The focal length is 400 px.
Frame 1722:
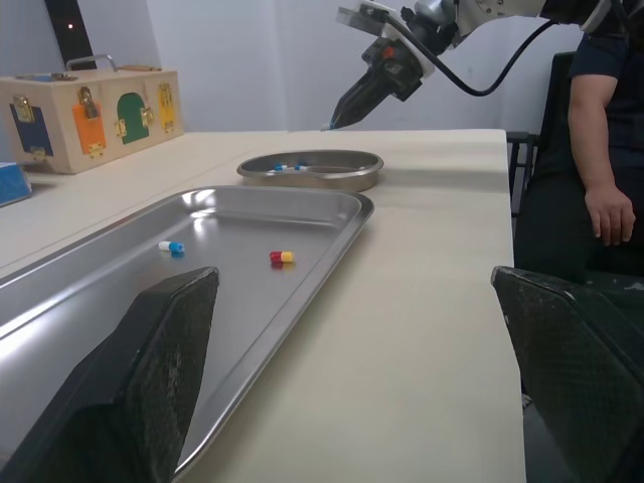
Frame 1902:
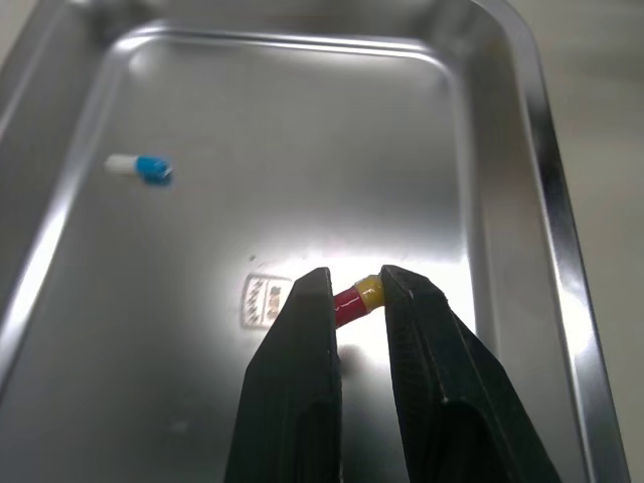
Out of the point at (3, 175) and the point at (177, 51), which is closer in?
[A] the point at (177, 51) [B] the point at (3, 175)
[B]
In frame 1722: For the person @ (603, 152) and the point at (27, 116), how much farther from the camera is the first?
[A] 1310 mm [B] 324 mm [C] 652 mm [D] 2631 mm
[B]
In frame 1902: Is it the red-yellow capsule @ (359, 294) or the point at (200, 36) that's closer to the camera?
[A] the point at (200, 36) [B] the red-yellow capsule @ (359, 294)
[B]
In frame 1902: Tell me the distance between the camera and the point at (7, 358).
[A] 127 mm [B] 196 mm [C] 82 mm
[A]
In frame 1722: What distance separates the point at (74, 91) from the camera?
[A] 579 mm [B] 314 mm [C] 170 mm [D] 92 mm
[A]
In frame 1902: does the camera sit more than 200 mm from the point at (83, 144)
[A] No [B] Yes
[A]
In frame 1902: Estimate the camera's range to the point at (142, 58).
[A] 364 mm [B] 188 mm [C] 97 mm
[B]
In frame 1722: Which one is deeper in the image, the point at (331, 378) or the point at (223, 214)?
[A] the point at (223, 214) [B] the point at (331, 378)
[A]
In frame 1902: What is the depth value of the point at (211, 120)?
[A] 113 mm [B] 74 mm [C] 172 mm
[C]
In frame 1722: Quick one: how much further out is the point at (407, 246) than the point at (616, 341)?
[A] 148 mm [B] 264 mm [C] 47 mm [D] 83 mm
[B]
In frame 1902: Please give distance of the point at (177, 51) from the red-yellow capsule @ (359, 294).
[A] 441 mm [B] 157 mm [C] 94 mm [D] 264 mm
[B]
